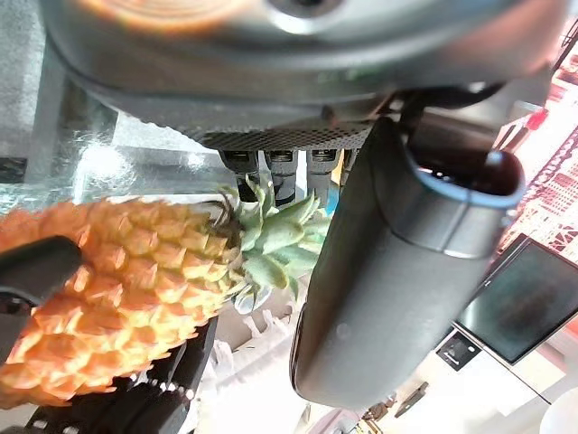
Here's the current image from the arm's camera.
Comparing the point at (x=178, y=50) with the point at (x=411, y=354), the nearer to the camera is the point at (x=178, y=50).
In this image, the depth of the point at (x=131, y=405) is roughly 150 mm.
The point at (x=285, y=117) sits 63 mm from the camera.
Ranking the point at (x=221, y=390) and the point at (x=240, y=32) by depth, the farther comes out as the point at (x=221, y=390).
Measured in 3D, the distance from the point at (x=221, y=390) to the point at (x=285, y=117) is 601 mm.
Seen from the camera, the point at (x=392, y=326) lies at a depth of 66 mm.
